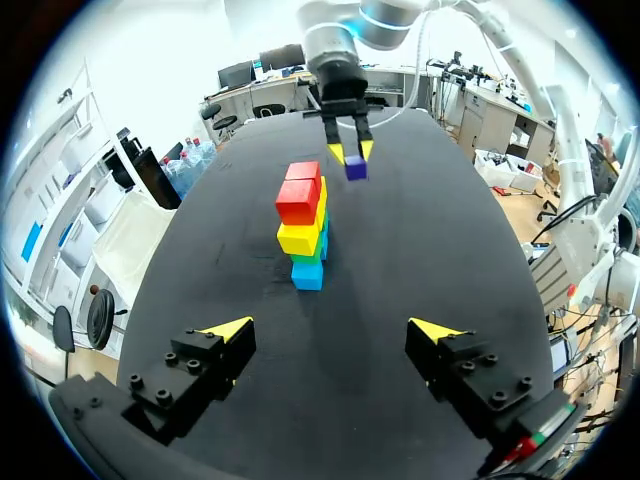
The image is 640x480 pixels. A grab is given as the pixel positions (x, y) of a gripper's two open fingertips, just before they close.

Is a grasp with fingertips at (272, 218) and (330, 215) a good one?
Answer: Yes

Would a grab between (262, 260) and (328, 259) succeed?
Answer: No

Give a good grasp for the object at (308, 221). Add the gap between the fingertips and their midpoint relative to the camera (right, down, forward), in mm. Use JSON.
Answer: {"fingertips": [[274, 219], [330, 184]], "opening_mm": 74, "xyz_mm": [-27, -46, 216]}

